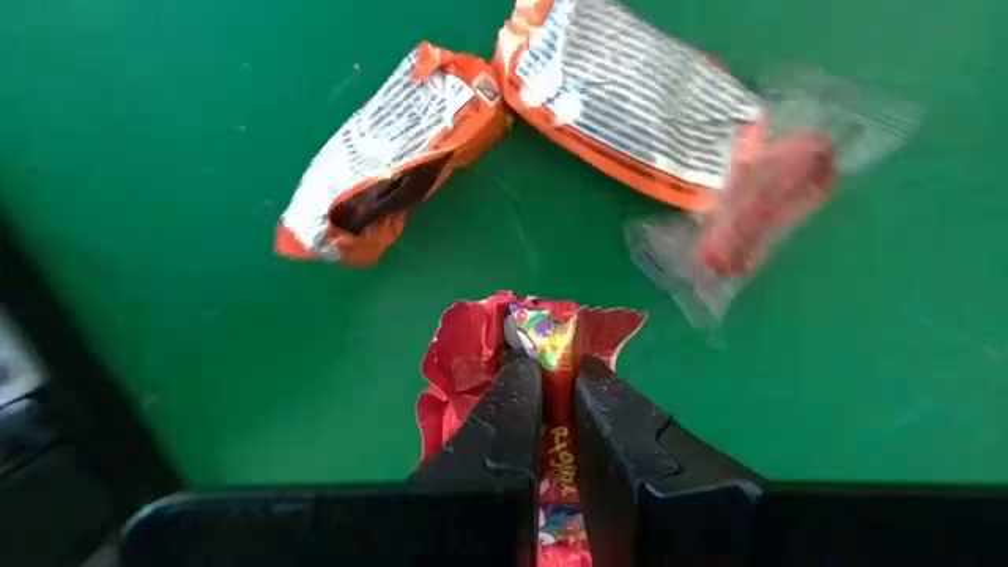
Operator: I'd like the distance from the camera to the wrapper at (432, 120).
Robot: Roughly 131 mm.
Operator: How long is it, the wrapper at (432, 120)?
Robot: Roughly 75 mm.
